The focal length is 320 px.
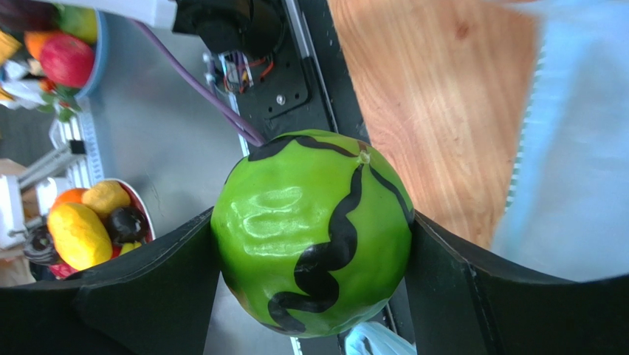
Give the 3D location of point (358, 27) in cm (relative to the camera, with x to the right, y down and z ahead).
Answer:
(5.2, -16.0, 34.4)

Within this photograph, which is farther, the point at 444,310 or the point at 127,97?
the point at 127,97

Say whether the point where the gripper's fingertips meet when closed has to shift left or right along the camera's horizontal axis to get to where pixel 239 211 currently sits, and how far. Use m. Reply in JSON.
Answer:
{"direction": "left", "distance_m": 0.023}

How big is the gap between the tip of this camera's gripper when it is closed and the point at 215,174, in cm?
33.1

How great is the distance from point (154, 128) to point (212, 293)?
468mm

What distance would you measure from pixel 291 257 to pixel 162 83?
0.50 metres

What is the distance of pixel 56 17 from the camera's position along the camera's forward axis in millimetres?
510

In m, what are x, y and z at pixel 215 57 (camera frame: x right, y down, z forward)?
(-0.131, -0.163, 0.438)

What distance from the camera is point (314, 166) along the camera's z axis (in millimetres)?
104

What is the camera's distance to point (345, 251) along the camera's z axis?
97mm

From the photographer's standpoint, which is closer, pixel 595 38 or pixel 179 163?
pixel 595 38

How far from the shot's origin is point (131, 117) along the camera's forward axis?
1.801 feet

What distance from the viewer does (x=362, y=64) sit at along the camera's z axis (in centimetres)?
34.3

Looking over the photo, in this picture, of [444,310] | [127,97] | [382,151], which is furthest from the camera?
[127,97]

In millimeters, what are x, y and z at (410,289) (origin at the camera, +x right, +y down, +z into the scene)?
(36, 42, 116)

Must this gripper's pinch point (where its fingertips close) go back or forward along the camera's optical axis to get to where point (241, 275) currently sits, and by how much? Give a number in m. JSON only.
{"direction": "back", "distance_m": 0.044}

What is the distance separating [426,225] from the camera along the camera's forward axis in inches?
4.45

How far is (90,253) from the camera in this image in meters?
0.45

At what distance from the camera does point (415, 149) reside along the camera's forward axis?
31.9 centimetres

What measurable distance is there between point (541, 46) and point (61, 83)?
2.158 feet

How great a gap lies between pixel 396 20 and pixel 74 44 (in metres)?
0.51

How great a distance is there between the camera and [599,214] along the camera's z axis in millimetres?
241

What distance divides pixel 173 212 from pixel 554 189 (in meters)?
0.48

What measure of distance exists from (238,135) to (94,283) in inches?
14.96

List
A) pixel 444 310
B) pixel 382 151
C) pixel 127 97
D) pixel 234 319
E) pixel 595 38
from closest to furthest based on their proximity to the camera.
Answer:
1. pixel 444 310
2. pixel 595 38
3. pixel 382 151
4. pixel 234 319
5. pixel 127 97

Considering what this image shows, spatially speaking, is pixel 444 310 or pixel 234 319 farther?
pixel 234 319

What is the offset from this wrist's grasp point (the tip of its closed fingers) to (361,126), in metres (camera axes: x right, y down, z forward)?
(0.056, -0.070, 0.198)
